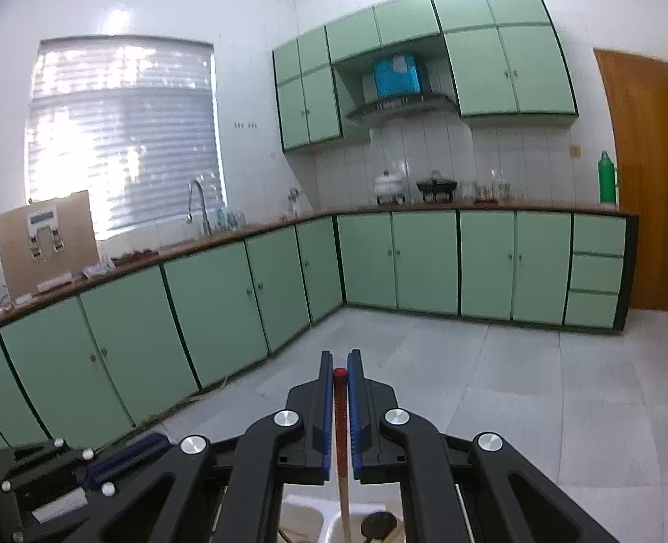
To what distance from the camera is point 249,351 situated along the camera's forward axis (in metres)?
1.636

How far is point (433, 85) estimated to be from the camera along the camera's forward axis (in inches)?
79.13

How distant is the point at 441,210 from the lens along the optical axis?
1.792 m

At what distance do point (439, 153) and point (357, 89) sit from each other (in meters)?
0.913

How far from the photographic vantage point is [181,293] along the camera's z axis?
1308 millimetres

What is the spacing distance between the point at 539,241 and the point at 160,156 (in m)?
2.418

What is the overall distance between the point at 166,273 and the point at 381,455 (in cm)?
141.4

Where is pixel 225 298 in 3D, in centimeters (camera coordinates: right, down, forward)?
(-56.7, 13.9, 150.3)

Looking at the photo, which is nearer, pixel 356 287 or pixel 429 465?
pixel 429 465

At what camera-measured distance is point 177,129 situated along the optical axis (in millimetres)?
1705

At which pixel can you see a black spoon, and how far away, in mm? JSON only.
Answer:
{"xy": [372, 531], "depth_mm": 216}

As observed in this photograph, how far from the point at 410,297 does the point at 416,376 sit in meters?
0.774

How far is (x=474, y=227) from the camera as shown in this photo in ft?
5.554

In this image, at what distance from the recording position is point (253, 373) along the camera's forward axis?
1.632 m

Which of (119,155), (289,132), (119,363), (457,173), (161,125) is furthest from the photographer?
(289,132)

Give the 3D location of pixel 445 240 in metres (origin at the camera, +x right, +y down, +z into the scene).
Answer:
(0.712, -0.200, 1.835)

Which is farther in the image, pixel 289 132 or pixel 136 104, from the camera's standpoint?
pixel 289 132

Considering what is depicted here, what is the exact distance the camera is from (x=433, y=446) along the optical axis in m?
0.067
